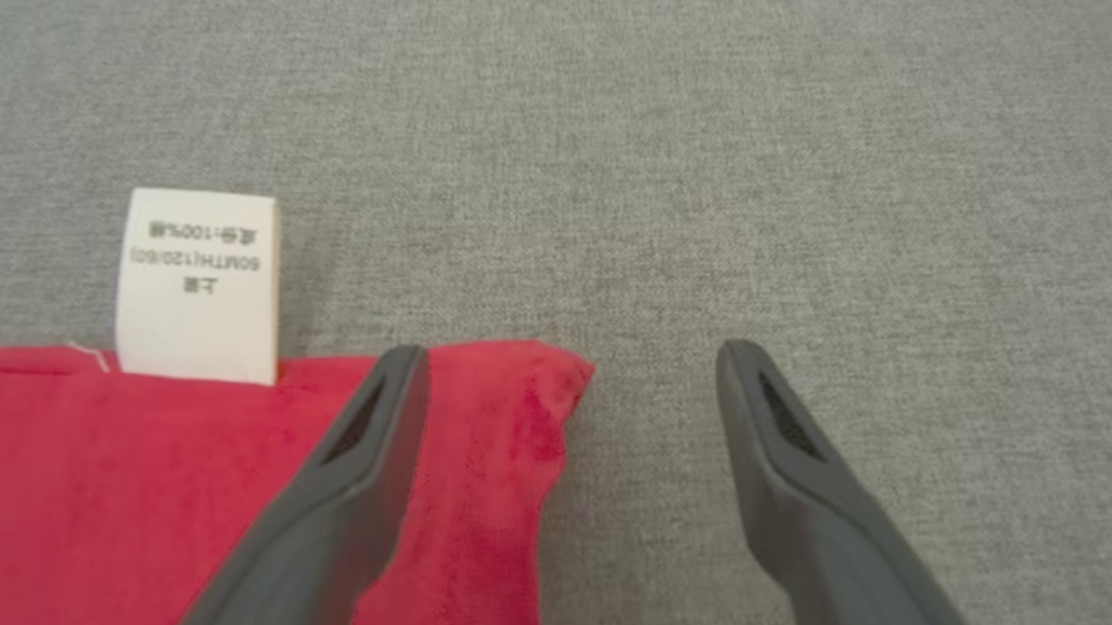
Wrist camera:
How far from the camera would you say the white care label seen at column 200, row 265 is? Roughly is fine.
12 cm
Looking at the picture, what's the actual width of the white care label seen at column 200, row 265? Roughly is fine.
3 cm
